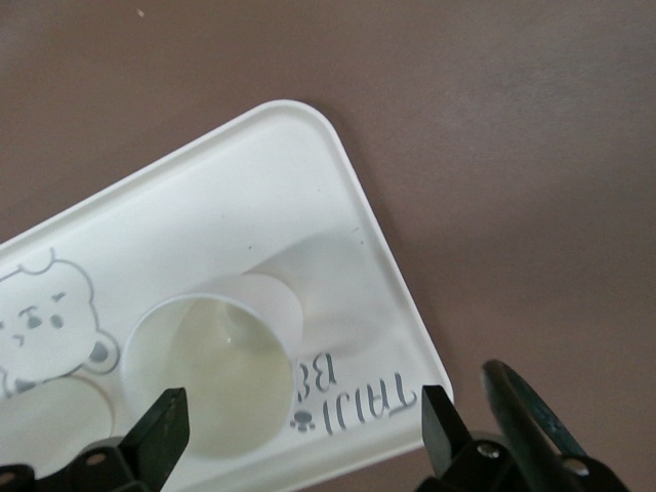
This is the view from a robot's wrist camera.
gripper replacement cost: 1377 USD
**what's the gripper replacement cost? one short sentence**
The gripper replacement cost is 1377 USD.

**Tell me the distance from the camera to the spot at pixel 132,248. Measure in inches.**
9.7

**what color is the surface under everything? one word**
Brown

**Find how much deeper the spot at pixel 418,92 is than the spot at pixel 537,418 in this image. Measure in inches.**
4.1

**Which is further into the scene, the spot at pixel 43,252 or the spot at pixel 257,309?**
spot at pixel 43,252

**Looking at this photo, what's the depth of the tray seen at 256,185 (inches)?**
9.1

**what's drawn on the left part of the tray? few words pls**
a cartoon bear outline

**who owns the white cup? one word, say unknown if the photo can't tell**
Unknown

